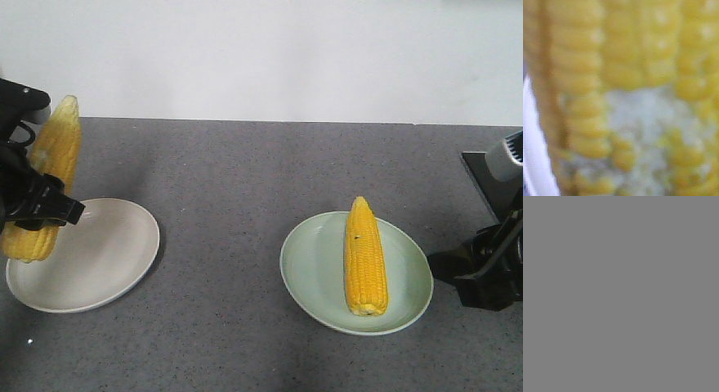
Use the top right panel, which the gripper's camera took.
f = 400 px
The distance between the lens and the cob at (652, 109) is seven centimetres.
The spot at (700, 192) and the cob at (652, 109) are two centimetres apart.
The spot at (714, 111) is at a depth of seven centimetres.
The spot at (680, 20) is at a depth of seven centimetres.
